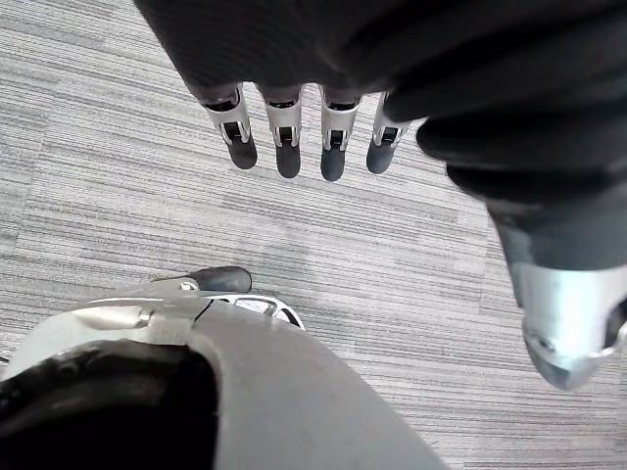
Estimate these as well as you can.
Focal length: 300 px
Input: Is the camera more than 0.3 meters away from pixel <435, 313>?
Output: yes
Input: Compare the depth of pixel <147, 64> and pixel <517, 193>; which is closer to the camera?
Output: pixel <517, 193>
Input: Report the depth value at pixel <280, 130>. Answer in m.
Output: about 0.15 meters
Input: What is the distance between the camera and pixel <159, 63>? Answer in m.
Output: about 0.55 meters
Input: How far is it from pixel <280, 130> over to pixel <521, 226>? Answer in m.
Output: about 0.11 meters
